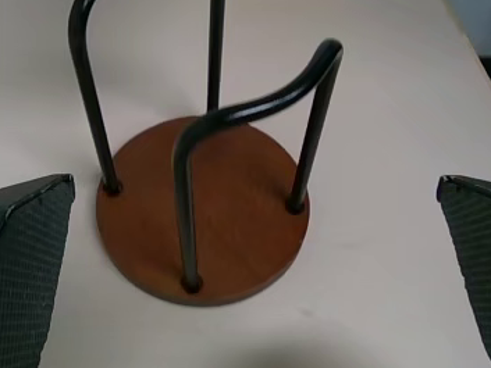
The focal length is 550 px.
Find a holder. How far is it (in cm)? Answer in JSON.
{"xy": [253, 218], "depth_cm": 26.3}
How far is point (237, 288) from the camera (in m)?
0.242
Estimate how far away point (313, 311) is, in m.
0.246
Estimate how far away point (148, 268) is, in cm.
24.8
